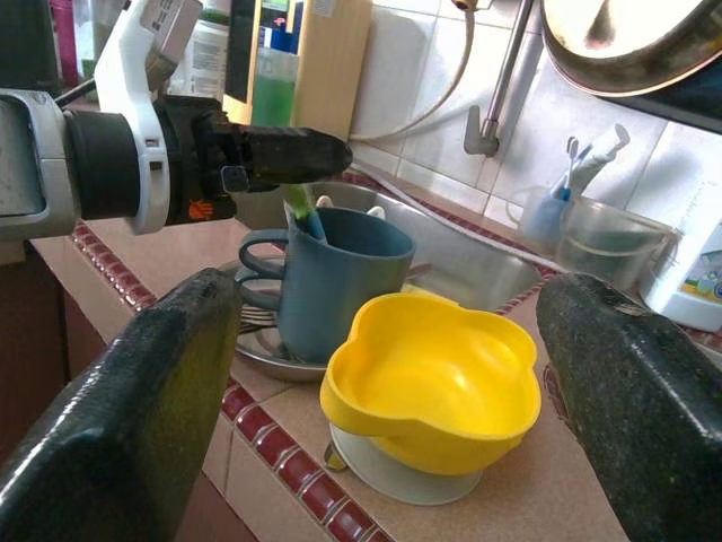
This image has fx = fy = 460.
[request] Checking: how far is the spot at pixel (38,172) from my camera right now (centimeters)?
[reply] 17.4 cm
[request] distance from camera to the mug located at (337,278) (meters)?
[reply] 0.271 m
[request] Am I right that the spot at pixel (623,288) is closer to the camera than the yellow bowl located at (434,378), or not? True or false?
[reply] False
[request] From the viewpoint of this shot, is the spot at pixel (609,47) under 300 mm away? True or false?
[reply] False
